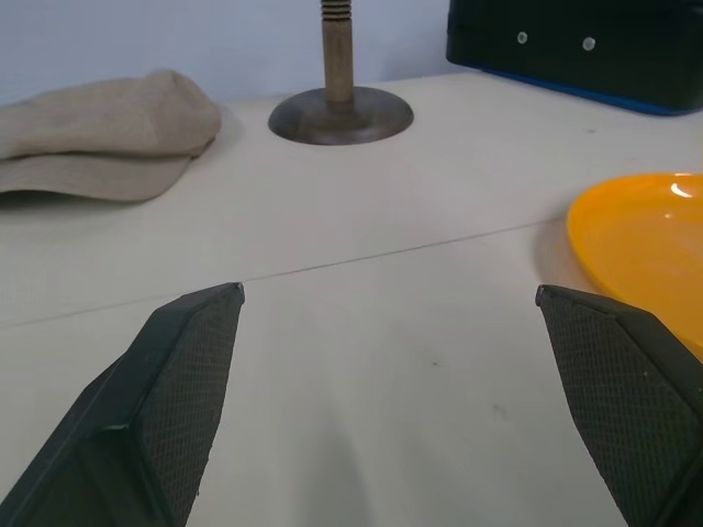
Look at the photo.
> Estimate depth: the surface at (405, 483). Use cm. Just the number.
15.6
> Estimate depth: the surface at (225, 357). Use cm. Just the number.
9.0
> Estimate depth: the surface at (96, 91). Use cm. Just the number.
44.2
